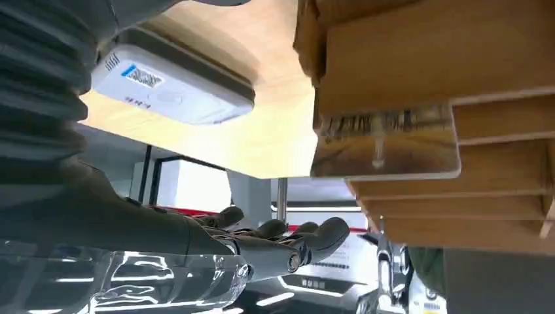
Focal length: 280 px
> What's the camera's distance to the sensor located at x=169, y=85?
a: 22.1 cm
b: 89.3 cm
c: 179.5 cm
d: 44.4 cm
a: 22.1 cm
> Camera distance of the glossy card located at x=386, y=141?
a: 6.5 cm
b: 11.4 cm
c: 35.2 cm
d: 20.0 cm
b: 11.4 cm
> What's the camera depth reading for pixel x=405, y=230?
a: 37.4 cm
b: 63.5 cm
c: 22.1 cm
c: 22.1 cm
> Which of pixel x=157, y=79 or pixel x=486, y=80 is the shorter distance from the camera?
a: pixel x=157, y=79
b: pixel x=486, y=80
b: pixel x=486, y=80
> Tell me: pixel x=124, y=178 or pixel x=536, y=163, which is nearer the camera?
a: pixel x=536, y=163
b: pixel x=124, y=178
a: pixel x=536, y=163
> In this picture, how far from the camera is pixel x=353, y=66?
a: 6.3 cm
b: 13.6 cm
b: 13.6 cm
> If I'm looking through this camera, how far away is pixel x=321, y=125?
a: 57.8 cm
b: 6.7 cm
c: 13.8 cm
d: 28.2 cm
c: 13.8 cm
